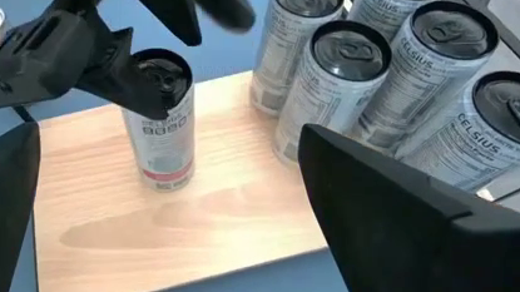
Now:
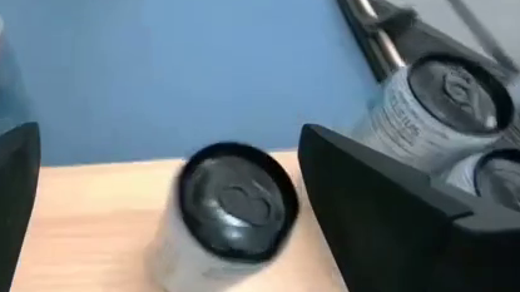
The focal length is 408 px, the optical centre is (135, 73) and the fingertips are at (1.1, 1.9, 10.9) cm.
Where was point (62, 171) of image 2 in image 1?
[68, 117]
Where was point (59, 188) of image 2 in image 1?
[69, 130]
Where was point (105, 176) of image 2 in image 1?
[99, 115]
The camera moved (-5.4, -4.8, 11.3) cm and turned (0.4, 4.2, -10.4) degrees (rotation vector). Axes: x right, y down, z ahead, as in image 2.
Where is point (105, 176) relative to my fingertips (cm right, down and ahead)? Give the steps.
Same point in image 1: (99, 115)
Lens distortion: small
Without the rotation = (99, 115) rotated by (-0.4, -4.2, 10.4) degrees = (61, 108)
Shift in y = 108 − 176 = -68 px
Pixels from centre = 108 − 73 = 35 px
Depth = (focal length × move down − pixels from centre × move ahead) / shift = (408 × (-4.8) − 35 × 11.3) / (-68) = (-1958.4 − 395.5) / (-68) = -2353.9 / (-68) = 34.6 cm
Right of the camera = (x − centre x) × depth / focal length = (105 − 135) × 34.6 / 408 = -2.5 cm
Down from the camera = (y − centre y) × depth / focal length = (176 − 73) × 34.6 / 408 = 8.7 cm
Offset = (right, down, depth) − fingertips = (-2.5, 8.7, 34.6) − (1.1, 1.9, 10.9) = (-3.6, 6.8, 23.7) cm
Would closing now pinch that exact spot? no
